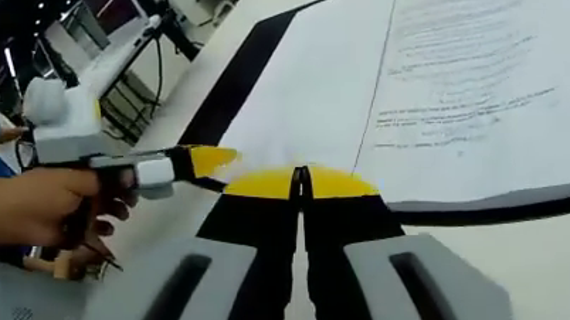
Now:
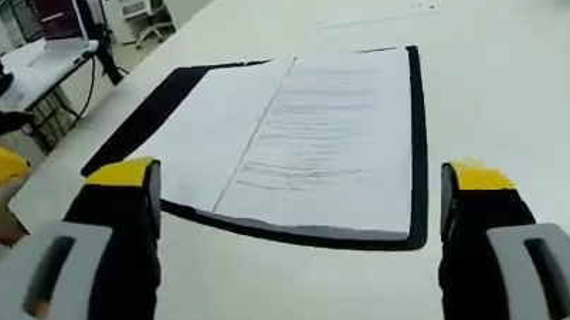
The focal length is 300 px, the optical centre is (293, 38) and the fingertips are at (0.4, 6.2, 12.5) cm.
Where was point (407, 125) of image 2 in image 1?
out of view
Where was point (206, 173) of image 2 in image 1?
[329, 141]
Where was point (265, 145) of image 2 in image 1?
[399, 82]
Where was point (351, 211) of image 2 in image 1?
[557, 157]
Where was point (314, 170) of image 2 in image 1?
[479, 105]
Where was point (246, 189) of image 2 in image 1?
[391, 154]
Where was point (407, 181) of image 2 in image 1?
out of view
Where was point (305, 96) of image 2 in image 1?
[431, 10]
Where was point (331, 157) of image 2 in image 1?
[495, 81]
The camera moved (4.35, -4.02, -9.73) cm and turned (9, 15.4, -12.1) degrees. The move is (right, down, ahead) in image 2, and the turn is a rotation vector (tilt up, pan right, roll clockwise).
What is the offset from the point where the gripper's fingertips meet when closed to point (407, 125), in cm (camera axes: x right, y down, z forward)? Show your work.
In image 1: out of view, so can't triangulate
Depth: about 29.6 cm
Right of the camera: about 12.2 cm
Down from the camera: about 9.3 cm
Offset = (right, down, depth) - fingertips = (12.2, 9.3, 29.6) - (0.4, 6.2, 12.5) = (11.8, 3.1, 17.1) cm
If I closed now, would that point be between the fingertips? no
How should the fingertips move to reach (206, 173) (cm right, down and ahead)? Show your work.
In image 1: (329, 141)
Lens distortion: too large to triangulate
Depth: about 31.0 cm
Right of the camera: about -10.1 cm
Down from the camera: about 15.5 cm
Offset = (right, down, depth) - fingertips = (-10.1, 15.5, 31.0) - (0.4, 6.2, 12.5) = (-10.5, 9.3, 18.5) cm
If I closed now, would that point be between the fingertips? no
